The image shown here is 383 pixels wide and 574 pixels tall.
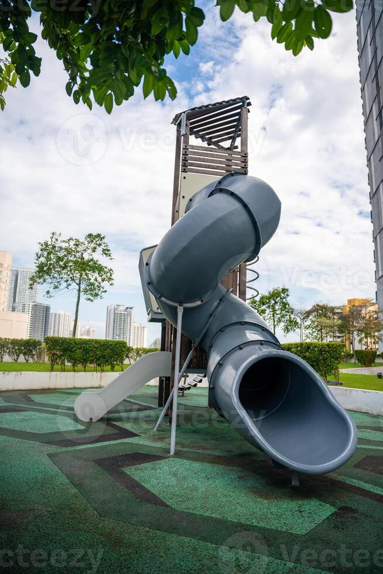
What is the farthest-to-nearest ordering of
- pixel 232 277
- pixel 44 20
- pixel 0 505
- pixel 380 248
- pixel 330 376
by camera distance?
pixel 380 248, pixel 330 376, pixel 232 277, pixel 0 505, pixel 44 20

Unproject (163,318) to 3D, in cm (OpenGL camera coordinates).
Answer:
(-64, -74, -858)

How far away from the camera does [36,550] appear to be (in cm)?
232

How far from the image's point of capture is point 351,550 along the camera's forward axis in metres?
2.46

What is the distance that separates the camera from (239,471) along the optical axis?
13.9ft

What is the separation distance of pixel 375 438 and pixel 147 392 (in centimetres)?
808

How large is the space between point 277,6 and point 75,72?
153 centimetres

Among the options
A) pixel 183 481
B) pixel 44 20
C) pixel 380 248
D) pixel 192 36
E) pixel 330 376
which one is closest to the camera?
pixel 192 36

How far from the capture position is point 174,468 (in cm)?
422

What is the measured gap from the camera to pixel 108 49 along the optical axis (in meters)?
2.15

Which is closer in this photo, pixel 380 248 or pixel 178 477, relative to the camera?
pixel 178 477

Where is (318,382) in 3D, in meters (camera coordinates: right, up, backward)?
(1.40, -1.05, -4.12)

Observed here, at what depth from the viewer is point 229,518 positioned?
9.59 feet

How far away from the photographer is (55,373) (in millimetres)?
12383

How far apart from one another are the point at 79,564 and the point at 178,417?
19.5ft

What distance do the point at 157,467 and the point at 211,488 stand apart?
2.91 ft

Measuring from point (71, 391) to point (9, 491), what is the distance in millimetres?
9093

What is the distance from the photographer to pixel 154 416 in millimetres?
7902

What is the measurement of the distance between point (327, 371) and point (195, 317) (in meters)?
7.42

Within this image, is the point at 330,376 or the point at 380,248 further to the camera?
the point at 380,248

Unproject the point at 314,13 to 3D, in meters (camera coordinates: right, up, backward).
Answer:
(0.57, 1.26, -1.72)

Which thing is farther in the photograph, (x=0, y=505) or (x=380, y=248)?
(x=380, y=248)

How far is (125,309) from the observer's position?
62188 millimetres
